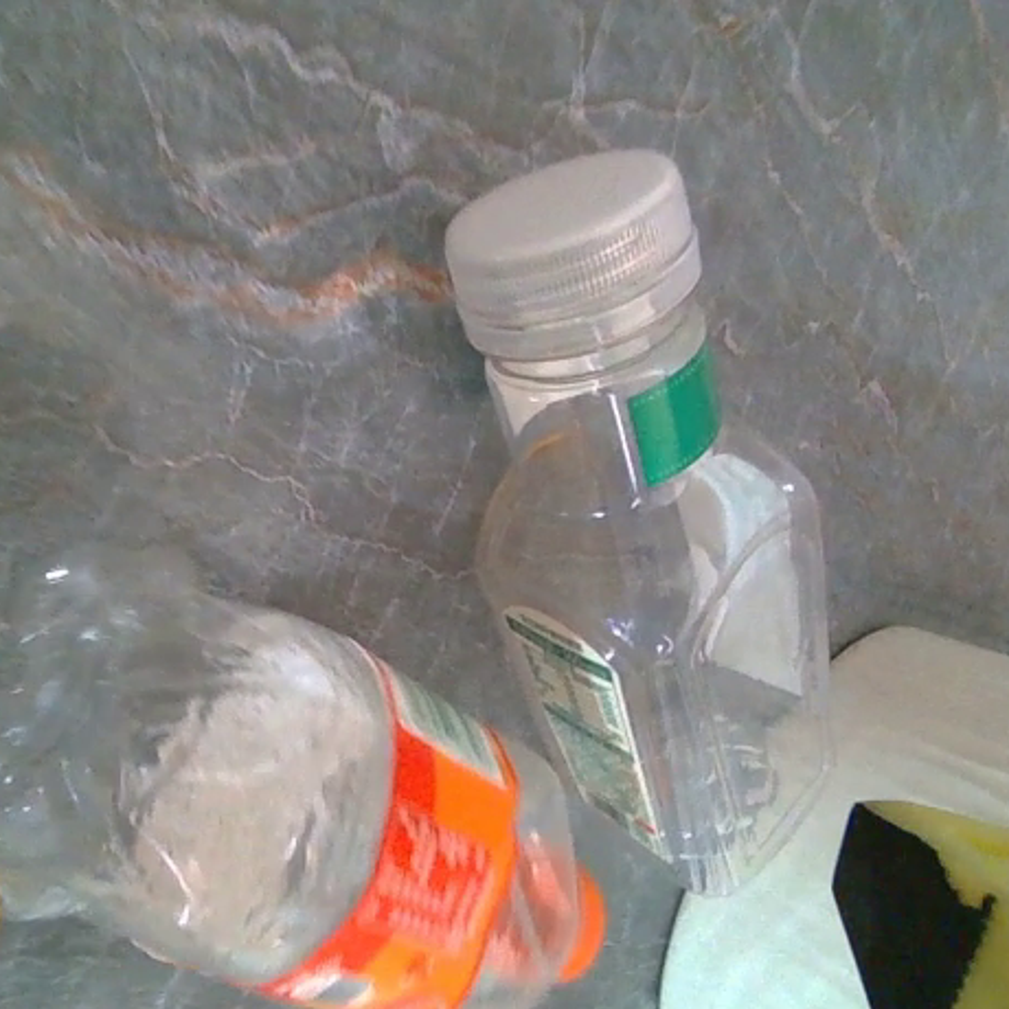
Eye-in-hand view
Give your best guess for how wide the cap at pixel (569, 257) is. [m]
0.039 m.
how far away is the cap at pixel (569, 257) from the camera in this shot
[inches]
5.2 in.
